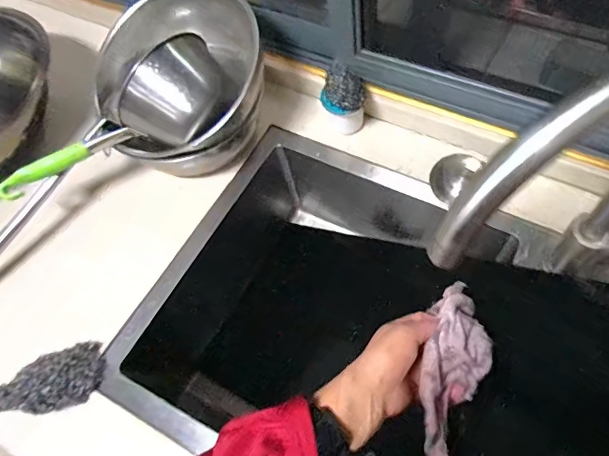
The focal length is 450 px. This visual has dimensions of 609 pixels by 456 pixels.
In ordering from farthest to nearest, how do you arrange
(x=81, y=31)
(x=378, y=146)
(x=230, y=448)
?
(x=81, y=31), (x=378, y=146), (x=230, y=448)

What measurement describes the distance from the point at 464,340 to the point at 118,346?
1.286ft

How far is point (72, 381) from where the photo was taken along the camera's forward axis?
52.7 cm

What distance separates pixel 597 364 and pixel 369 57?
460mm

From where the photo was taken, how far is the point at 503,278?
0.536 m

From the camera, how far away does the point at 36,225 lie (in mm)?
635

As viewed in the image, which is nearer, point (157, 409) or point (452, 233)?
point (452, 233)

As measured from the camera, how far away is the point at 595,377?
43.4 cm

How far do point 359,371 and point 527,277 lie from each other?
261mm

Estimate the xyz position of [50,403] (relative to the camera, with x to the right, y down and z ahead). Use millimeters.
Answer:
(-265, 184, 512)

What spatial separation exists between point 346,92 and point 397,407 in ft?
1.222

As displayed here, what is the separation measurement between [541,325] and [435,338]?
155 mm

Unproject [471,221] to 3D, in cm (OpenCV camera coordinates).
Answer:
(9.5, -0.4, 24.8)

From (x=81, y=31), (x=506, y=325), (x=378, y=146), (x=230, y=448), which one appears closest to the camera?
(x=230, y=448)

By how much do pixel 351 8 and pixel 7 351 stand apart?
0.641 metres

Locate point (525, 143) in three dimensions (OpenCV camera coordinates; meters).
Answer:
(0.113, -0.043, 0.217)

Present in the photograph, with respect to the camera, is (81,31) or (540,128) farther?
(81,31)

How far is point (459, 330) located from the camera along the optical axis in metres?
0.436

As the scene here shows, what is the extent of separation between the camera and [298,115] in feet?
2.250

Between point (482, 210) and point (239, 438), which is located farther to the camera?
point (239, 438)

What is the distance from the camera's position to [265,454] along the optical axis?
1.114 feet

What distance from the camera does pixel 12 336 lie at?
65.2 cm

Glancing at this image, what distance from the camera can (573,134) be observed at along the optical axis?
21.0cm
